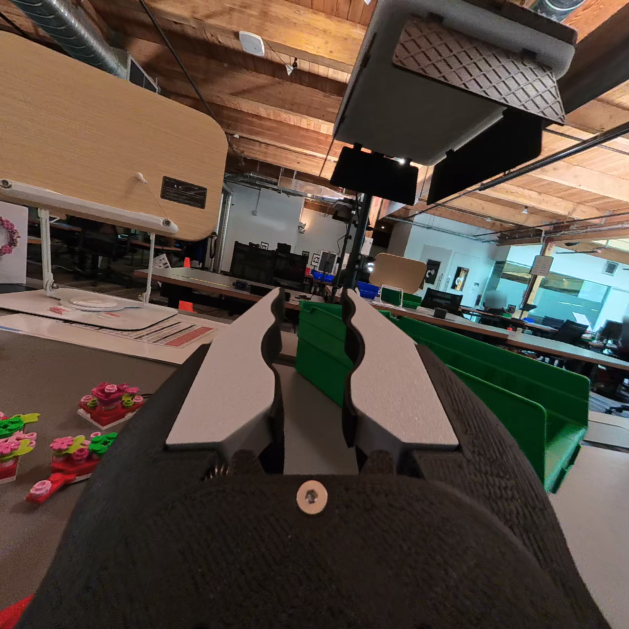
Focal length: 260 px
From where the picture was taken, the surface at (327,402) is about 32 cm away.
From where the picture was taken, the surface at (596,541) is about 20 cm away.
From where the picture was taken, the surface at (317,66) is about 347 cm away.
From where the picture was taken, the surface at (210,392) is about 8 cm away.
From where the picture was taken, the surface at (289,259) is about 345 cm away.
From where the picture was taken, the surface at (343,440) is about 25 cm away.
